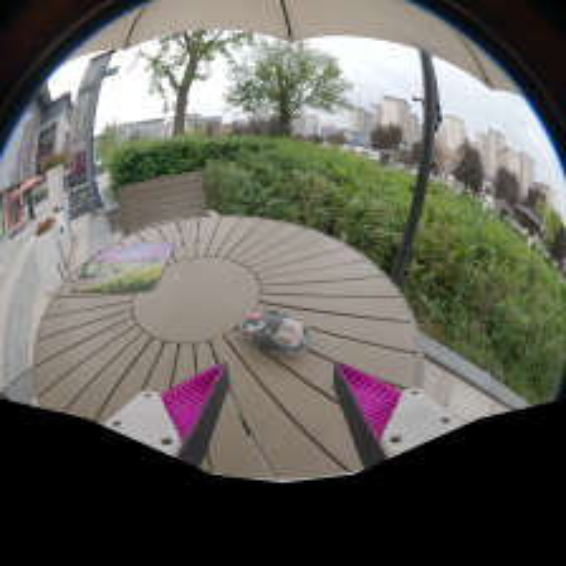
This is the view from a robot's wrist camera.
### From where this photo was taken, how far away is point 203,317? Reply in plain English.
The z-distance from the camera to point 203,317 is 34cm.

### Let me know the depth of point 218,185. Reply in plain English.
The distance from the camera to point 218,185 is 257cm.

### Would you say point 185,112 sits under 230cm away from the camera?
no

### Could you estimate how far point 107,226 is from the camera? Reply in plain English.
Relative to the camera, point 107,226 sits at a depth of 259cm.

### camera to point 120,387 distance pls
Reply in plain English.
The camera is separated from point 120,387 by 21cm.

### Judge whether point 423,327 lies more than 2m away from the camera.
no

